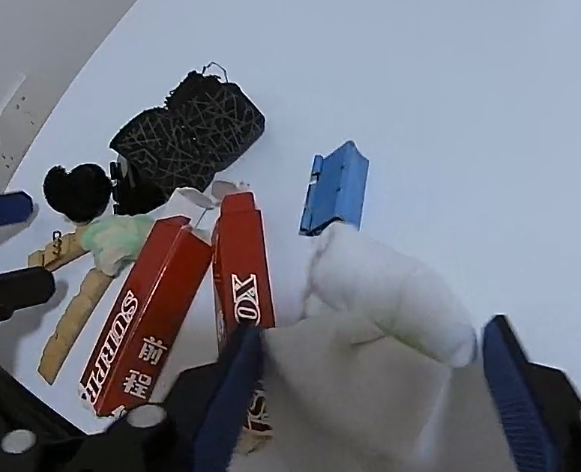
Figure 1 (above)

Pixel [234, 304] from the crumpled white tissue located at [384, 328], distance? 5.2 cm
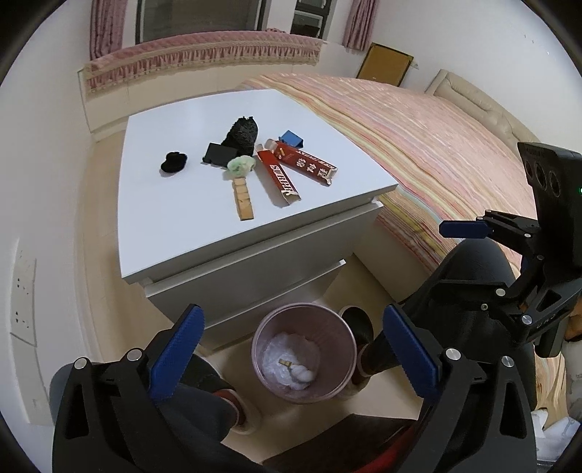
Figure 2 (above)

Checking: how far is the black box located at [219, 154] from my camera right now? 23.4 cm
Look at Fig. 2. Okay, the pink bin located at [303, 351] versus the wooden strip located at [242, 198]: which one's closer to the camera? the wooden strip
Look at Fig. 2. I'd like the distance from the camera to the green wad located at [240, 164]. 22.0 cm
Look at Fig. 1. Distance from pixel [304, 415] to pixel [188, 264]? 7.8 cm
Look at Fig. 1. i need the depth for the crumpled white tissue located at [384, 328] 11.4 cm
